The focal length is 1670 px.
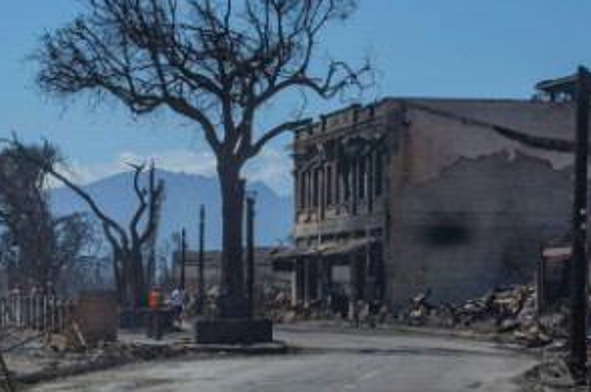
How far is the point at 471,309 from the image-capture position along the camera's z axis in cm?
6429

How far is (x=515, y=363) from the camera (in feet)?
128

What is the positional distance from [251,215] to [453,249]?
52.0 feet

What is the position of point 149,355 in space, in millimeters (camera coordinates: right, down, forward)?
(-3837, 4189, 43791)

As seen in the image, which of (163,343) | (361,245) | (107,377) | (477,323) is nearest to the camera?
(107,377)

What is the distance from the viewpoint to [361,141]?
251ft

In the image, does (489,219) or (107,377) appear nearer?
(107,377)

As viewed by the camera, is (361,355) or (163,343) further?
(163,343)

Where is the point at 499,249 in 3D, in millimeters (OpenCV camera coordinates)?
(8673, 2257, 72456)

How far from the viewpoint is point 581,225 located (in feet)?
97.1

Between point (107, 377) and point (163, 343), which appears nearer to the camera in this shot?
point (107, 377)

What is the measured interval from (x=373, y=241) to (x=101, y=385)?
144 ft

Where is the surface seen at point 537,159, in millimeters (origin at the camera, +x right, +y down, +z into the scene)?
(10285, -1591, 72478)

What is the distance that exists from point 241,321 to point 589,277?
37.0 feet

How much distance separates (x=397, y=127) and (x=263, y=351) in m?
28.2

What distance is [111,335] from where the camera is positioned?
46.1m

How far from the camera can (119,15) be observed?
59.6m

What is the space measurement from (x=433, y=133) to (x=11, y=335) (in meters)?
28.1

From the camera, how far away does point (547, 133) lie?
74408 mm

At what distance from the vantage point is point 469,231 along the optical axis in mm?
72383

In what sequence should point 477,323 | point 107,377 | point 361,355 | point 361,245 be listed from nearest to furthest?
point 107,377 < point 361,355 < point 477,323 < point 361,245

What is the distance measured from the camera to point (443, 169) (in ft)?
238

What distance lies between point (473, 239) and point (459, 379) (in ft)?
133
